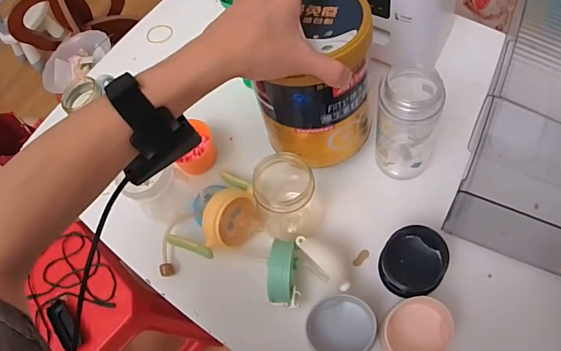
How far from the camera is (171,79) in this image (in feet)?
0.875

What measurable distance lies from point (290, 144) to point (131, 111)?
236 mm

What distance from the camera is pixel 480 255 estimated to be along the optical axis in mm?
445

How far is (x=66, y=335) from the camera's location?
727mm

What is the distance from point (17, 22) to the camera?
1081 millimetres

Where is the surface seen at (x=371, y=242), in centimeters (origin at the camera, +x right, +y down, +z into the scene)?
(10.4, 8.0, 47.8)

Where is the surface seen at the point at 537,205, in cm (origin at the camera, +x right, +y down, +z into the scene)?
(31.7, 4.9, 45.2)

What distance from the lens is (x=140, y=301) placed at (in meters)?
0.765

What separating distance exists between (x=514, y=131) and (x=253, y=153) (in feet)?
1.163

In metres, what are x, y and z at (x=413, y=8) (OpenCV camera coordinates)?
(0.162, -0.200, 0.462)

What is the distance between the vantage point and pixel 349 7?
14.25 inches

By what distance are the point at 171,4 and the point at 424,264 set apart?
611 millimetres

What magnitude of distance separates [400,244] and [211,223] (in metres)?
0.207

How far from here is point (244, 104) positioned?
57.6cm

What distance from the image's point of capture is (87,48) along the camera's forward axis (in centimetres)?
103.5

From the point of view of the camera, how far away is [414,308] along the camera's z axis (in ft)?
1.345

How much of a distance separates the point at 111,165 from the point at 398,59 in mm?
393

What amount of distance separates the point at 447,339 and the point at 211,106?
422mm
